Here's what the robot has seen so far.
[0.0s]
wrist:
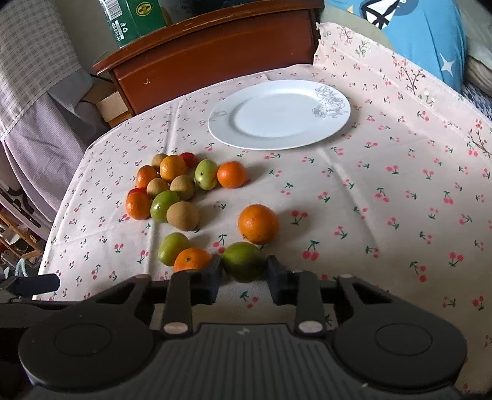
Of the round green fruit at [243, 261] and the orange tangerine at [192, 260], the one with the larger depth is the orange tangerine.
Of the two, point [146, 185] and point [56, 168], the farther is point [56, 168].
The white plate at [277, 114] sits 30.6 cm from the camera.
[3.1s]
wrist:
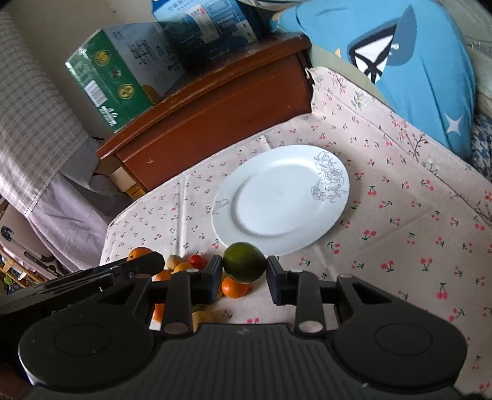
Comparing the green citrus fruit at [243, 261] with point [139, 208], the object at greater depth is point [139, 208].
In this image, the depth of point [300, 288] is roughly 8.2 cm.
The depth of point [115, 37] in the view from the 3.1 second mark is 28.1 cm.
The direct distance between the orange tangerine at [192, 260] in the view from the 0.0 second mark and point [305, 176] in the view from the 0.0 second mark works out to 13.5 cm.
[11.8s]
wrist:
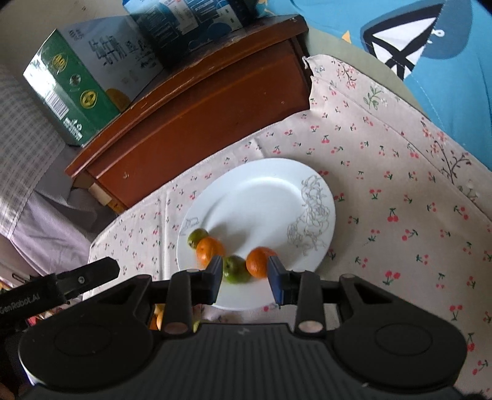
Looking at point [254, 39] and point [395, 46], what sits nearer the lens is point [395, 46].
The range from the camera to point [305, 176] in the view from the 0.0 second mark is 22.1 cm.
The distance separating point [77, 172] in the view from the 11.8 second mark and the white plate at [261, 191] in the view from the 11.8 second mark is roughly 34.3 cm.
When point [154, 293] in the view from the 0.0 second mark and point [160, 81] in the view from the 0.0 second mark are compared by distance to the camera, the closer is point [154, 293] in the view from the 0.0 second mark.
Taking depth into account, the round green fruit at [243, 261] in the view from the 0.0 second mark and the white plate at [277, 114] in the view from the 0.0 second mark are 24.3 cm apart.
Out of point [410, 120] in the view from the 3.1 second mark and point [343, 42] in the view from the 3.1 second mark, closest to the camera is point [410, 120] in the view from the 3.1 second mark.
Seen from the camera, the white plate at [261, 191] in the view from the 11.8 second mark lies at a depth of 30.1 cm.
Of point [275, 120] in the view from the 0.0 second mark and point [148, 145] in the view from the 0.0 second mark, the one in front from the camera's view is point [275, 120] in the view from the 0.0 second mark.
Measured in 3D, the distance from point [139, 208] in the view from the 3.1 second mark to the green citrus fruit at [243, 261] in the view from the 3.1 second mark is 43.9 cm.
